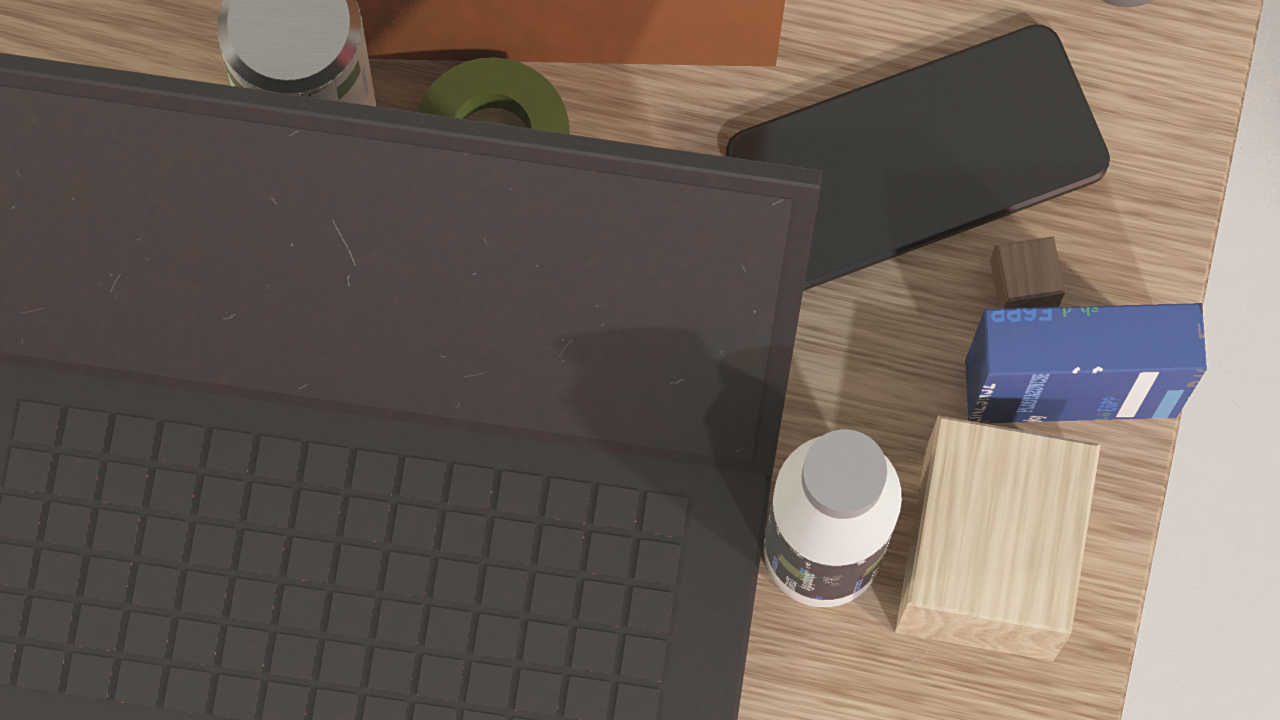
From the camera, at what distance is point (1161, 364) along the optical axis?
1.473 meters

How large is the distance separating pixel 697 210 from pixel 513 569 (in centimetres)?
20.3

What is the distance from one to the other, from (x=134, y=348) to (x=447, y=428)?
12.5 cm

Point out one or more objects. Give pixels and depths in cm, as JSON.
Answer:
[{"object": "block", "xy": [1027, 274], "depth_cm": 154.0}, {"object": "phone", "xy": [936, 149], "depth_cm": 156.8}]

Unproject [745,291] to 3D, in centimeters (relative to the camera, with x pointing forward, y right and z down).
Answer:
(142.2, 3.8, -2.5)

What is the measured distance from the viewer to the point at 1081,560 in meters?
1.474

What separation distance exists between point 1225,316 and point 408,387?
3.108ft

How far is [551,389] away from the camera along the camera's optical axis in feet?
4.914

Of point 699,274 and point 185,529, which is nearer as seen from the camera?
point 699,274

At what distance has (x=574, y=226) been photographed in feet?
4.599

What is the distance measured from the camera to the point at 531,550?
1.521 metres

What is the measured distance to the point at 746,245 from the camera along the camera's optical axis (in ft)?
4.584

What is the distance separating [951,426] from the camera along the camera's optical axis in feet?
4.873

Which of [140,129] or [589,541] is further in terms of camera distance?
[589,541]

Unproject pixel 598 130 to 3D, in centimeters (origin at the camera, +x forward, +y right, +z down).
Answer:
(157.7, -1.7, -9.2)

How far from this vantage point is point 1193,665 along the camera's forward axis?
229.7cm

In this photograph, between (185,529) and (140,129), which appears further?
(185,529)

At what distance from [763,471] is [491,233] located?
178 millimetres
